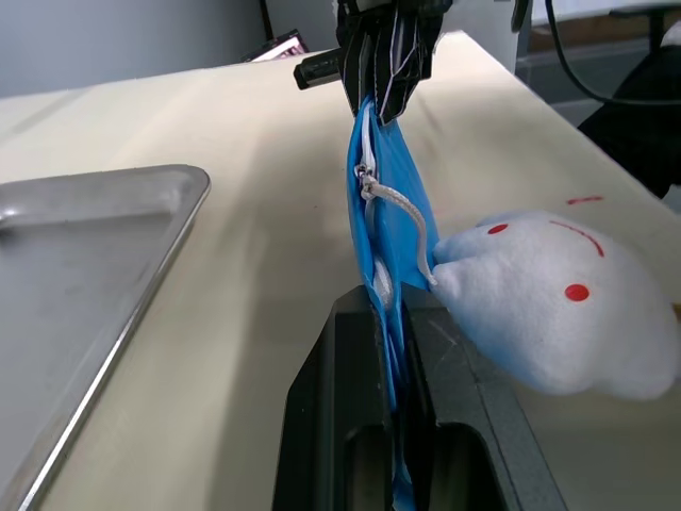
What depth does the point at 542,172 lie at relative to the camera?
26.5cm

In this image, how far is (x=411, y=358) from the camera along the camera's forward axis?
2.71 inches

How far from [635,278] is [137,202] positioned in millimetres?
308

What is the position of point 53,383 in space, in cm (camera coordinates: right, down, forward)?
(-12.9, 5.8, 18.5)

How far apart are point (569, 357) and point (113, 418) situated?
0.543 ft

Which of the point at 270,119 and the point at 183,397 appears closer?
the point at 183,397

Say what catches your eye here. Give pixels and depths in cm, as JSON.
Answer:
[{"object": "zip", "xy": [370, 190], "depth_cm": 9.5}]

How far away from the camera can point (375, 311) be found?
0.253 ft

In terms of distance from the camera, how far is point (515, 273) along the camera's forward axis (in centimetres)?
12.4

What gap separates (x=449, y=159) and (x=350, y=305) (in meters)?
0.245

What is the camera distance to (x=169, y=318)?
207 millimetres

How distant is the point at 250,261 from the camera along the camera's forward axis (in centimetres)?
23.4

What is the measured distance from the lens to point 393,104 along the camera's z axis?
0.160 m

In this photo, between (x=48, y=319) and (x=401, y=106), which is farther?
(x=48, y=319)

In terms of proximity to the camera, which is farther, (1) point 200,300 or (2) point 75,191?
(2) point 75,191

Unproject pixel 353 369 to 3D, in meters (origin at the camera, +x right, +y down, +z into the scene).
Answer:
(0.002, 0.018, 0.065)

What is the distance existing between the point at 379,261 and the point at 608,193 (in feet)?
0.692

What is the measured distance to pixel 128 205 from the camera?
0.313 m
